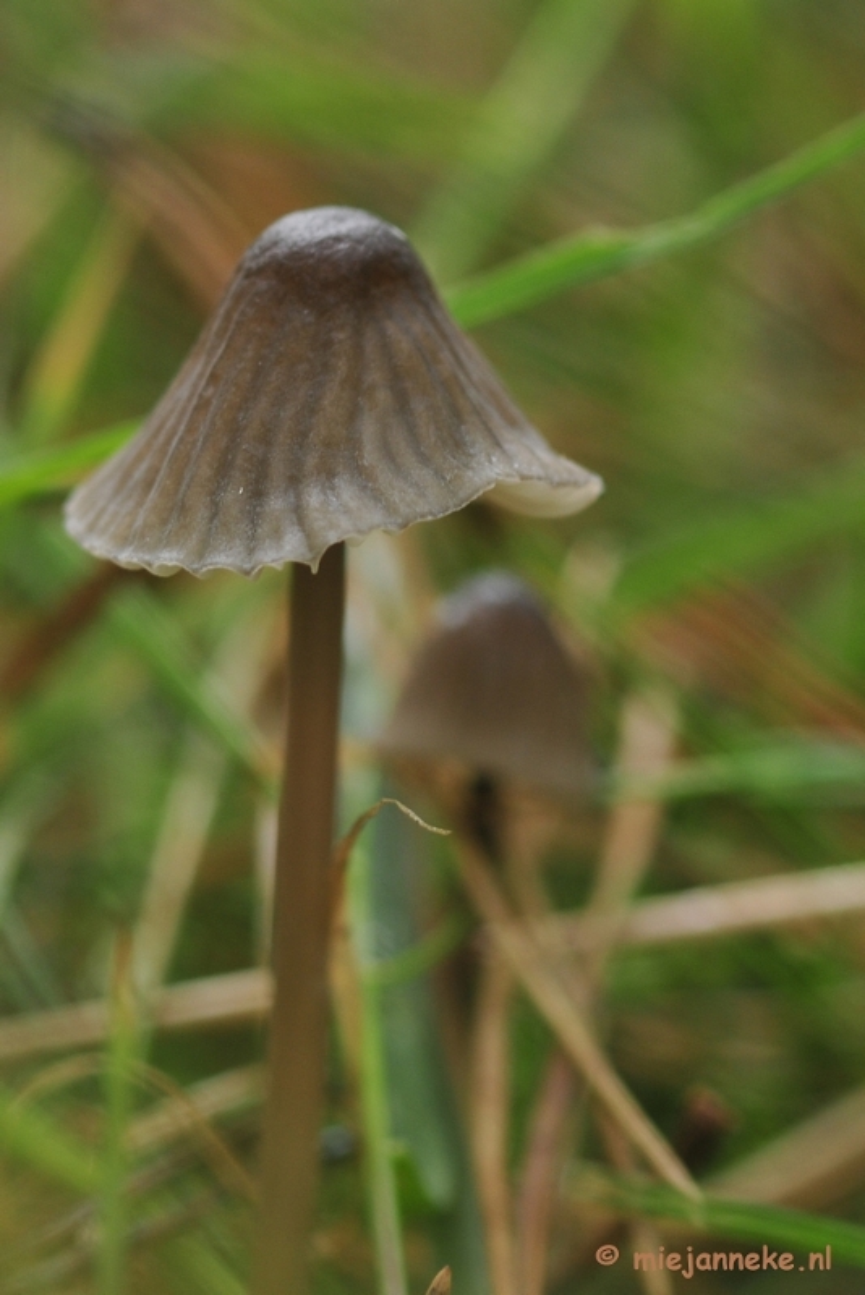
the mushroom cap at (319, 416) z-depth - 7.7 cm
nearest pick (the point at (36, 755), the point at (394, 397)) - the point at (394, 397)
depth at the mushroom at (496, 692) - 11.1 cm
